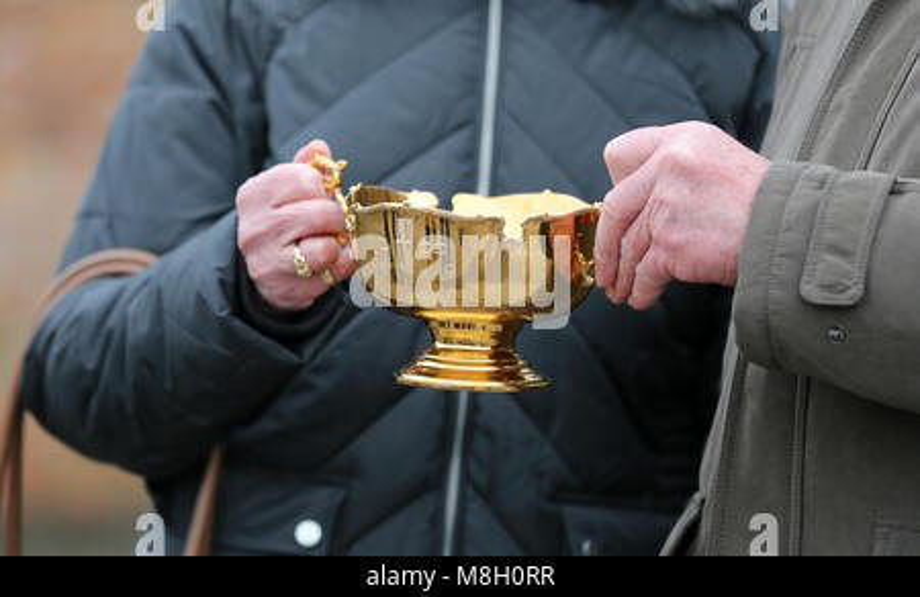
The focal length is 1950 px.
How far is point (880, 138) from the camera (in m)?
1.007
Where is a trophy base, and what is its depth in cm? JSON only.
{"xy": [473, 358], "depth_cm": 114.6}
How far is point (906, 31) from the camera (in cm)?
101.8
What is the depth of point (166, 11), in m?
1.313
